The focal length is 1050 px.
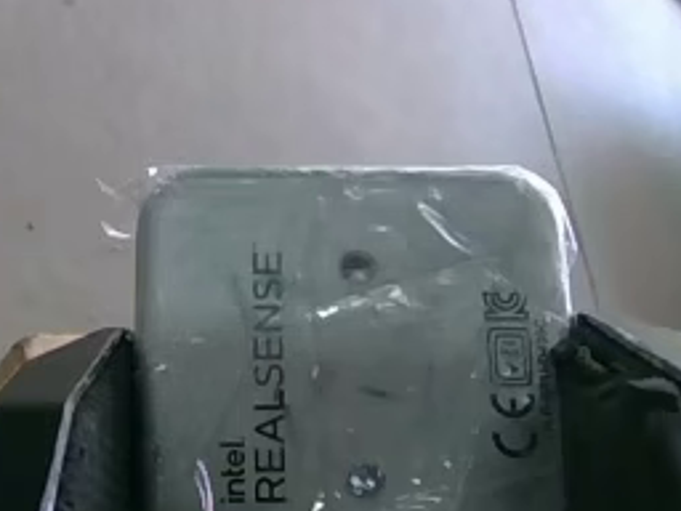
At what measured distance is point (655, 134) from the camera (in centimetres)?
43.2

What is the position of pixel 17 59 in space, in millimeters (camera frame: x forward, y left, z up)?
(260, 81, 50)

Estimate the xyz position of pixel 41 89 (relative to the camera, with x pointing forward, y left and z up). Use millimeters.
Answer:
(259, 75, 42)

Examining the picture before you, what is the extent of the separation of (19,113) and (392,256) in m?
0.176

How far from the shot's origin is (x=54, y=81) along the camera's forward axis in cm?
26.3

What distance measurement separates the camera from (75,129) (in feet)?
0.851

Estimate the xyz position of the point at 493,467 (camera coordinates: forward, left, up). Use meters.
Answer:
(0.096, -0.014, -0.019)

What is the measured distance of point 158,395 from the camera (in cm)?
9.5

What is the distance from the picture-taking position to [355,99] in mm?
332

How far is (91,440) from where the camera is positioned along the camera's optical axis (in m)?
0.083

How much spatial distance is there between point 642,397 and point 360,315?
2.7 centimetres

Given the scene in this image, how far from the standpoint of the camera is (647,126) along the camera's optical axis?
0.432 metres

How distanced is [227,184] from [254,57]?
0.218m

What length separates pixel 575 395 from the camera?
0.310 feet

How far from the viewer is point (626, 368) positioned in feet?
0.294

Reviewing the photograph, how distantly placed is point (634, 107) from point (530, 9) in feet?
0.189
